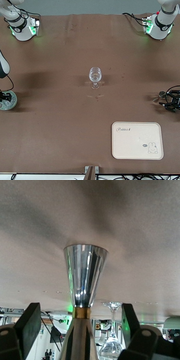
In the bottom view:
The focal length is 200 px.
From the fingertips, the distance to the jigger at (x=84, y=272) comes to 3.9 centimeters.
